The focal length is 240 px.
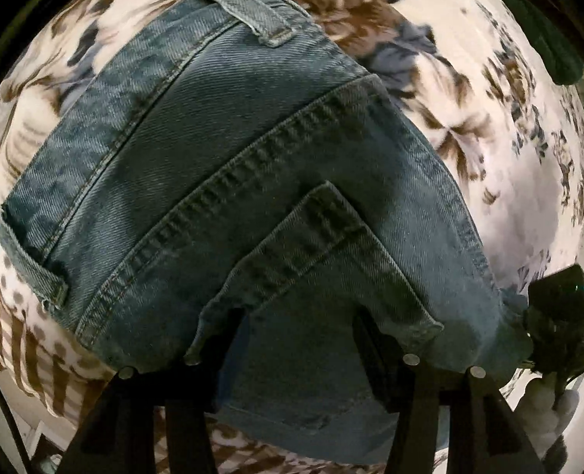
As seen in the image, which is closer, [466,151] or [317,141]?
[317,141]

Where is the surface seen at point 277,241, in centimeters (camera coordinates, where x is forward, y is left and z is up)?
(9.4, 0.6, -0.2)

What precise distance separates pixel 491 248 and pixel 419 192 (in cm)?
14.6

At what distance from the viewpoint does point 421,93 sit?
11.1 centimetres

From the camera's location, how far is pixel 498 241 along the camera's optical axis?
16.3 cm

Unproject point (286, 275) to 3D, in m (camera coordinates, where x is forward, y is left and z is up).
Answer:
(0.098, 0.002, -0.016)

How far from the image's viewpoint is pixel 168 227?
0.083 meters

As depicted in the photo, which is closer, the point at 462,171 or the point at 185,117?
the point at 185,117

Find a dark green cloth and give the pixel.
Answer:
[561,47]

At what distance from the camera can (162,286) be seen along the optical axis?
0.089 metres

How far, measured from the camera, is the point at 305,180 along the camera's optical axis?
3.48 inches

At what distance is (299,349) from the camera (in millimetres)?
109

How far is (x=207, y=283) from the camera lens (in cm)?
9.4

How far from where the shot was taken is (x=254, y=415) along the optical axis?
117 millimetres

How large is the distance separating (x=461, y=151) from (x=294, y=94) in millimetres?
126

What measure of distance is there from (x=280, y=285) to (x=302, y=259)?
0.015 meters

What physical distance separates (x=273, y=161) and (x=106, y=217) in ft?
0.242

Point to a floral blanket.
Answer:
[511,190]

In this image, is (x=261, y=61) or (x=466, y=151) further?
(x=466, y=151)
